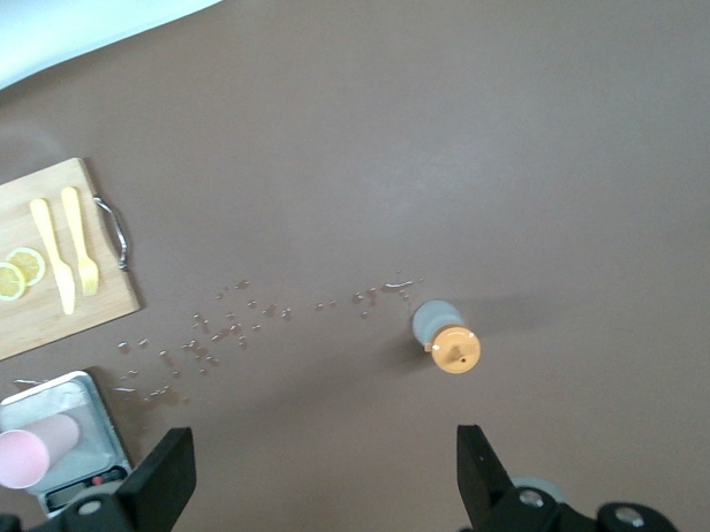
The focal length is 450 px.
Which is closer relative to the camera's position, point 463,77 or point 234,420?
point 463,77

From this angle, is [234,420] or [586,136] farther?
[234,420]

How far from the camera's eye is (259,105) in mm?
645

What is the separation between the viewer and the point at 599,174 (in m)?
0.631

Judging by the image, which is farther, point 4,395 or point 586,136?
point 4,395

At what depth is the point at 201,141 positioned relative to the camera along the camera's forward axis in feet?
2.137

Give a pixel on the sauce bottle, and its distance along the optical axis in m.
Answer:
[446,340], 0.492 m

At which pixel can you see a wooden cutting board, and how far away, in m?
(30,310), 0.657 m

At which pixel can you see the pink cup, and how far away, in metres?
[23,454], 0.556 metres

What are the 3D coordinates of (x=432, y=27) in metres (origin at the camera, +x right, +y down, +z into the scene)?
(0.110, -0.338, 0.628)

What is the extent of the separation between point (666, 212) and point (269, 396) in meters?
0.638

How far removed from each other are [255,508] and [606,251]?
0.652 meters

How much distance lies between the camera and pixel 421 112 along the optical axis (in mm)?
636

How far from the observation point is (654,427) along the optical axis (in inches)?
25.55

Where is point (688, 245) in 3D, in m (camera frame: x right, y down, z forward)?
(0.478, -0.029, 0.632)

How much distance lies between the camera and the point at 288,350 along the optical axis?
2.180ft

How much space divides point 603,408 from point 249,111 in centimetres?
67.7

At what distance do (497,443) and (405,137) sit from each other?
47.2 cm

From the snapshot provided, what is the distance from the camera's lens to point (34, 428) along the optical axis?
1.868ft

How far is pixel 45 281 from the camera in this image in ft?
2.141
